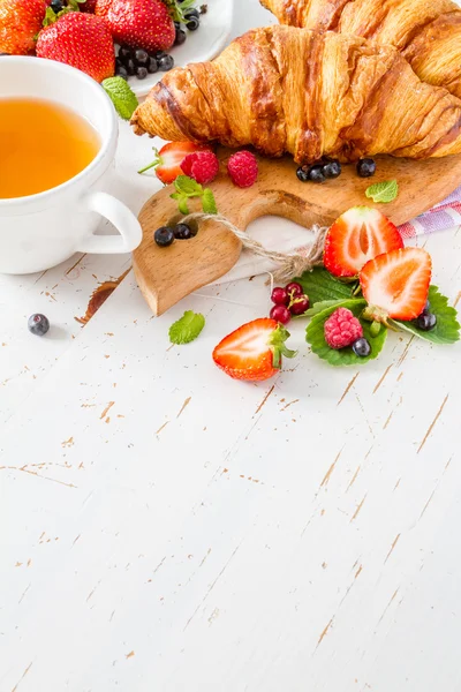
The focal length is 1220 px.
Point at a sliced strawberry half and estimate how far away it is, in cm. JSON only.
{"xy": [254, 350], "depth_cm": 61.7}
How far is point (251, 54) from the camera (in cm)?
66.3
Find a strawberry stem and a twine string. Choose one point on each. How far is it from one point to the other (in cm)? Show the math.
Strawberry stem: pixel (279, 346), depth ≈ 61.3 cm
Twine string: pixel (279, 258), depth ≈ 65.5 cm
Difference across the image ≈ 4.7 cm
Depth difference = 65.5 - 61.3 = 4.2 cm
Distance = sqrt(difference across the image^2 + depth difference^2) = sqrt(4.7^2 + 4.2^2) = 6.3 cm
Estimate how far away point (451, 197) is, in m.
0.703
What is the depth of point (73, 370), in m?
0.629
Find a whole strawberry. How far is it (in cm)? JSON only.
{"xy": [80, 44], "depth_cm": 73.0}
